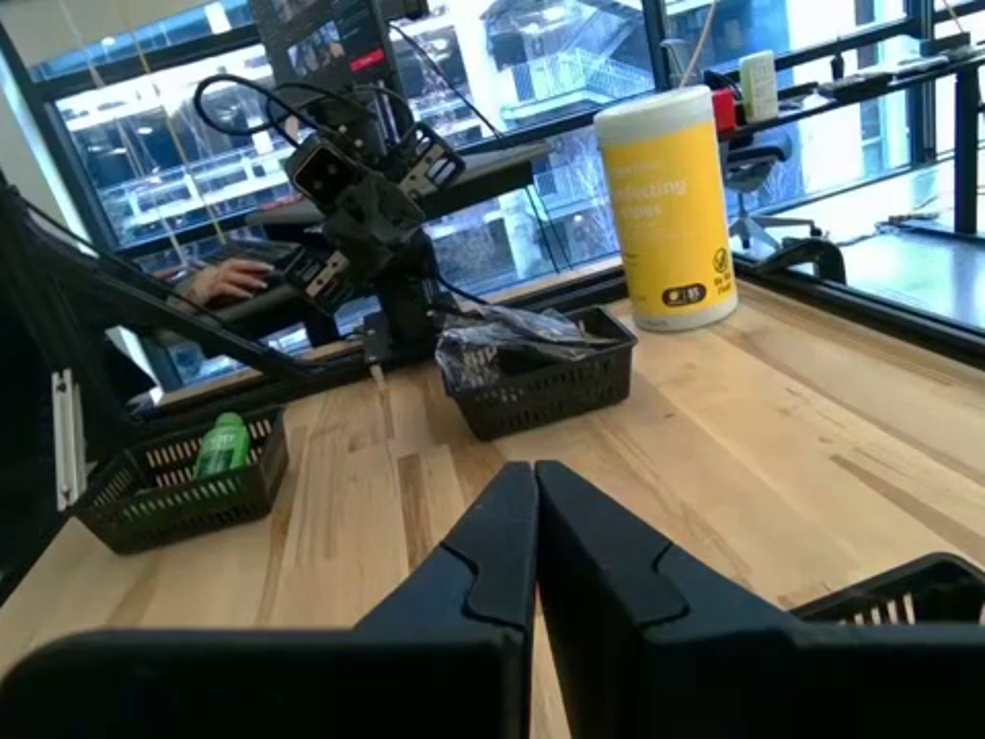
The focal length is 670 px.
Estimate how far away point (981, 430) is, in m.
0.393
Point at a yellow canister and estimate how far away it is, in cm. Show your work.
Pixel: (655, 130)
Endpoints: (650, 97), (696, 327)
Size in pixels = sqrt((696 - 650)**2 + (327 - 97)**2) = 235 px
Actual size ~ 21.4 cm
Depth = focal length * actual size / size in pixels = 670 * 21.4 / 235 = 61.0 cm
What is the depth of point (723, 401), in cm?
50.4
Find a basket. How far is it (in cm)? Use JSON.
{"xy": [148, 506], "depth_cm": 50.5}
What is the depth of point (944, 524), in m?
0.332
